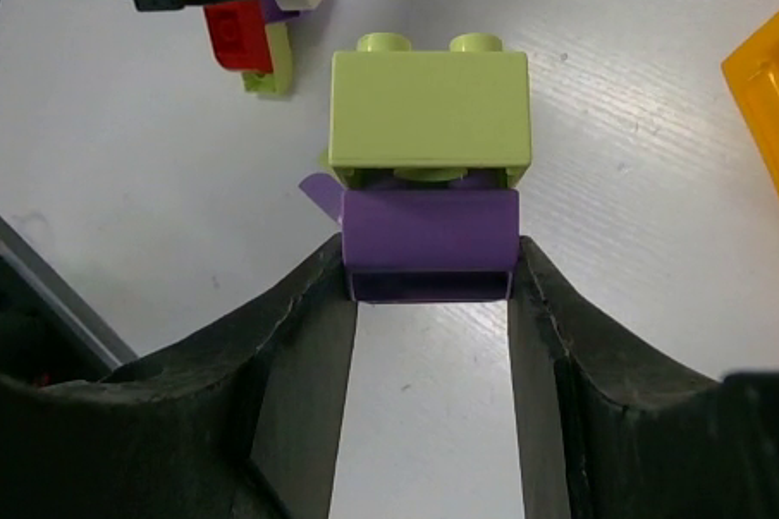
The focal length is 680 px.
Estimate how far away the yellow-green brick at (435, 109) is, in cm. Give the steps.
True span ≈ 3.1 cm
Endpoints: (332, 109), (528, 109)
Apparent span = 528 − 332 = 196 px
Depth = focal length × true span / apparent span = 680 × 3.1 / 196 = 10.8 cm
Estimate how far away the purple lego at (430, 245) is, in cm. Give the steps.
True span ≈ 3.1 cm
Endpoints: (344, 245), (518, 245)
Apparent span = 518 − 344 = 174 px
Depth = focal length × true span / apparent span = 680 × 3.1 / 174 = 12.1 cm
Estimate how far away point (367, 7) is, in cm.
43.9
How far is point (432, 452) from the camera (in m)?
0.38
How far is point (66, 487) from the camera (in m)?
0.04
